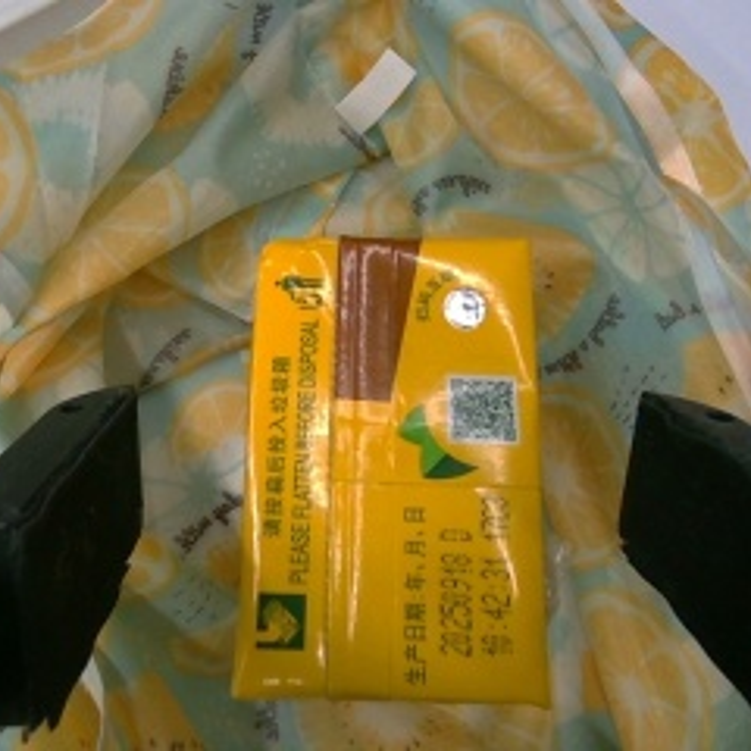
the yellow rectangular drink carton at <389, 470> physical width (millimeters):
38
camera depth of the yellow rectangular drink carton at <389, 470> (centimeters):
9
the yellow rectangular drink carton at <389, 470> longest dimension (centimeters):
6
